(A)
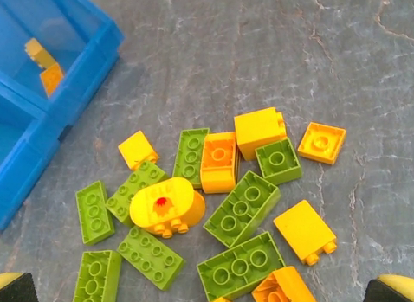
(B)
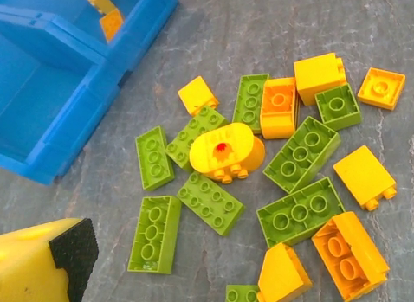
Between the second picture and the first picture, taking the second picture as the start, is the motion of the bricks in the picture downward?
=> Yes
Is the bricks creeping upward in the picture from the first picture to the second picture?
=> Yes
